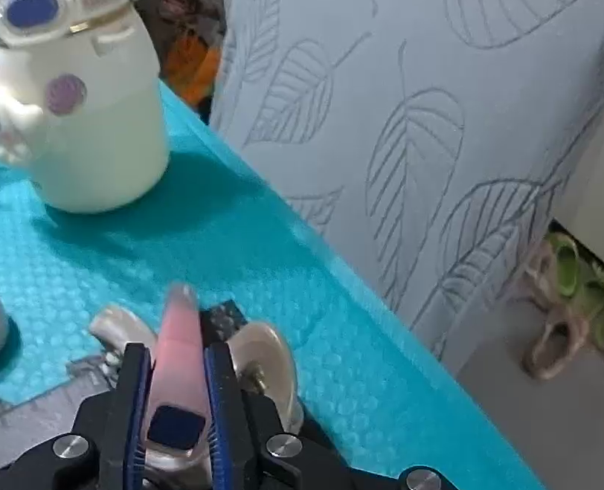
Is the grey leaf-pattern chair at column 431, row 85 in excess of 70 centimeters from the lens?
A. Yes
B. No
B. No
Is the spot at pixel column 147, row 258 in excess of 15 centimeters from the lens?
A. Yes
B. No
A. Yes
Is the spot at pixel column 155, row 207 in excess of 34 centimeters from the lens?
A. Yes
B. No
B. No
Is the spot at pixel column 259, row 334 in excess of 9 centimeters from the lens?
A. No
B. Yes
B. Yes
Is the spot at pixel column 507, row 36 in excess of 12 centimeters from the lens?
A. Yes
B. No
A. Yes
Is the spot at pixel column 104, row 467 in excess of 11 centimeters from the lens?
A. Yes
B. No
B. No
